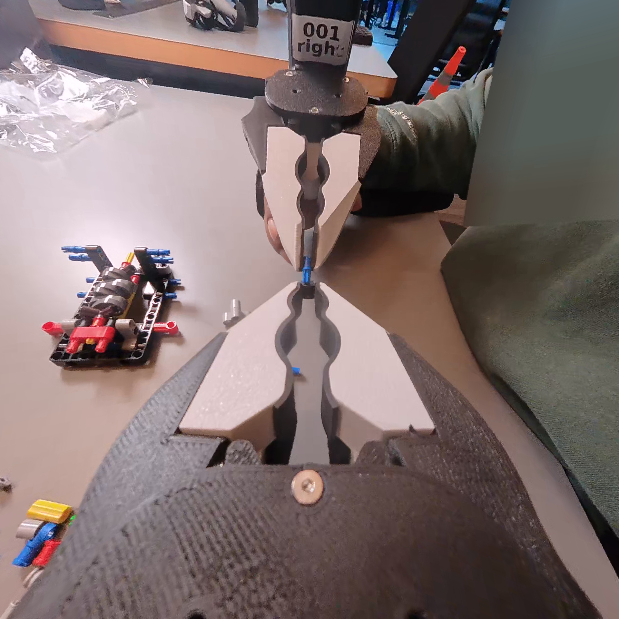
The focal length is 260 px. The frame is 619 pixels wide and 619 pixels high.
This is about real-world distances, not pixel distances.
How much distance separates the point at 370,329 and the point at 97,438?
0.572ft

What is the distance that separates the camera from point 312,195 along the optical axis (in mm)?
220

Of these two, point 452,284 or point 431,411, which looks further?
point 452,284

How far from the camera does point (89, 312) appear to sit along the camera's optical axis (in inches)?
6.77

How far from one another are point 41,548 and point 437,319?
292mm

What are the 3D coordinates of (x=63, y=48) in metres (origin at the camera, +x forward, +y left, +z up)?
(0.471, 0.447, 0.474)

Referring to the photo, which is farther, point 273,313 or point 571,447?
point 571,447

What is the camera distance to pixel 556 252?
0.612 feet

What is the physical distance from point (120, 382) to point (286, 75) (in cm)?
24.5

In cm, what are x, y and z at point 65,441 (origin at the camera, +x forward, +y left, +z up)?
(15.2, 14.3, -7.7)

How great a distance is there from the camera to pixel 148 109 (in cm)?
43.4

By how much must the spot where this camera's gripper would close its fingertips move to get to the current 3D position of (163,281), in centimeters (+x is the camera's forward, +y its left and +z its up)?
(6.8, 12.3, 0.9)

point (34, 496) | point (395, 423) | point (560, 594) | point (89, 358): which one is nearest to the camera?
point (560, 594)

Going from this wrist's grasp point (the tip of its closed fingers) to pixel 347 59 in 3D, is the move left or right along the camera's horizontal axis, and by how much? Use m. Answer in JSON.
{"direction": "right", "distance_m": 0.027}

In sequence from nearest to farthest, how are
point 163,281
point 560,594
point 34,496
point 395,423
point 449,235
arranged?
point 560,594
point 395,423
point 34,496
point 163,281
point 449,235

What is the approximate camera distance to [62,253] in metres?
0.23

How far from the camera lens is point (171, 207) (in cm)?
29.2

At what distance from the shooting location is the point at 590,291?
0.16 metres

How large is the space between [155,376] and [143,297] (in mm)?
69

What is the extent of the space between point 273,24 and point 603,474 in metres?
1.07

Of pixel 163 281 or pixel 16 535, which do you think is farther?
pixel 163 281

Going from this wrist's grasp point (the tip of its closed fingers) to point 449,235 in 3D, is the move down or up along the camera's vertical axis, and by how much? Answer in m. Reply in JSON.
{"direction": "up", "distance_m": 0.079}

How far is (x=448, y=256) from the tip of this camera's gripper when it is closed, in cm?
19.9

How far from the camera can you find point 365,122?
18.3 cm

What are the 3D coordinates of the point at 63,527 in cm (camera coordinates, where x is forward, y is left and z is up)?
(13.0, 12.4, -11.0)

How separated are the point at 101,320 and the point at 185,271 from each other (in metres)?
0.08

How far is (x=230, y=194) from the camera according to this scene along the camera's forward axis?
320mm
